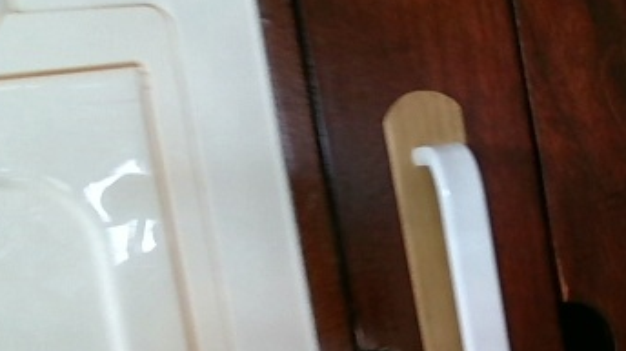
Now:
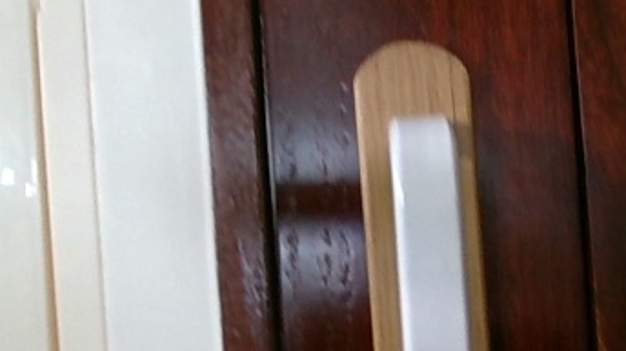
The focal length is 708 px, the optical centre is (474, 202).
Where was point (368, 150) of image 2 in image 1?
[401, 169]
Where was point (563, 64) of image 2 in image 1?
[521, 96]
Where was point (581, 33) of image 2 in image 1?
[531, 74]
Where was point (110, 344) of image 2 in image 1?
[227, 327]
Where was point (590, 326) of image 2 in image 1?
[554, 270]
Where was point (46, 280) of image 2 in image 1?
[174, 287]
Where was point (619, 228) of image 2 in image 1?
[567, 203]
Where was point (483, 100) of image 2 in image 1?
[471, 126]
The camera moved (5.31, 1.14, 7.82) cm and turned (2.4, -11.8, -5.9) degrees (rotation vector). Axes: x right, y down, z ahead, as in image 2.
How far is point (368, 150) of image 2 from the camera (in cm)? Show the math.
Same point in image 1: (401, 169)
Lens distortion: small
Corrected for the turn = (401, 169) rotated by (-2.4, 11.8, 5.9) degrees = (549, 199)
Shift in x = 549 - 368 = 181 px
Pixels from centre = 549 - 474 = 75 px
Depth = (focal length * move right - pixels from centre * move ahead) / shift = (708 * 5.31 - 75 * 7.82) / 181 = (3759.48 - 586.5) / 181 = 3172.98 / 181 = 17.5 cm
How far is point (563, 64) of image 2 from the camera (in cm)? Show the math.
Same point in image 1: (521, 96)
Lens distortion: small
Corrected for the turn = (521, 96) rotated by (-2.4, 11.8, 5.9) degrees = (680, 136)
Shift in x = 680 - 563 = 117 px
Pixels from centre = 680 - 474 = 206 px
Depth = (focal length * move right - pixels from centre * move ahead) / shift = (708 * 5.31 - 206 * 7.82) / 117 = (3759.48 - 1610.92) / 117 = 2148.56 / 117 = 18.4 cm
